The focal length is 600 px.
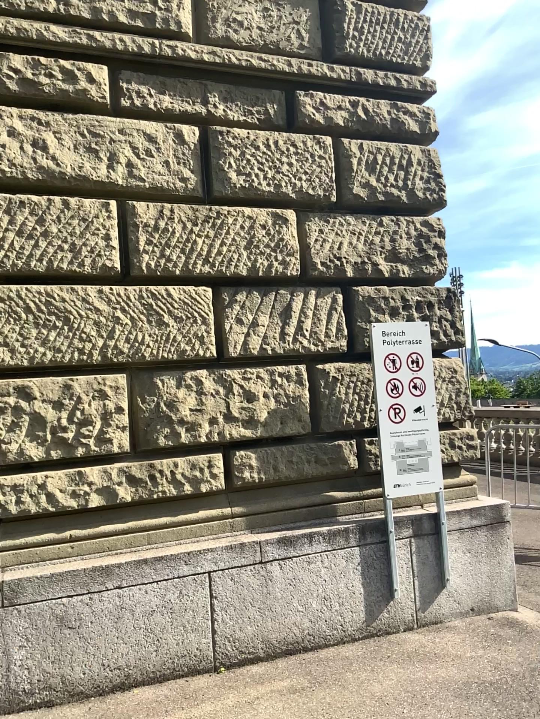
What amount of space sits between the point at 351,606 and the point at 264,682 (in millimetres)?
734

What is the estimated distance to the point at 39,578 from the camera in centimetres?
303

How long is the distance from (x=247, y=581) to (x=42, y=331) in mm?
1805

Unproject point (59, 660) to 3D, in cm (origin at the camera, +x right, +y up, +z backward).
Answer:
(-106, -155, -302)

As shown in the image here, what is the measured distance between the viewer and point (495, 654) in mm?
3338

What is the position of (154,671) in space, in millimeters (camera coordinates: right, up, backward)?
(-602, -1688, -3166)

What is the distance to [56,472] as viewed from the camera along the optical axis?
3230 millimetres

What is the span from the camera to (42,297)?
10.8 ft

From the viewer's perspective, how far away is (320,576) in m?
3.56

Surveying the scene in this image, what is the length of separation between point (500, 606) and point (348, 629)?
1140mm

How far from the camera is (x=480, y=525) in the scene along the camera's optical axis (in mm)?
3998

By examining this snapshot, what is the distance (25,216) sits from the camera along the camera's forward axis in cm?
331

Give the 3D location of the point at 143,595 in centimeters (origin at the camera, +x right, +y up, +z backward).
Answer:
(-67, -130, -320)

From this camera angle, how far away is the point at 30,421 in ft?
10.5

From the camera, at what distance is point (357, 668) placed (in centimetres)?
319
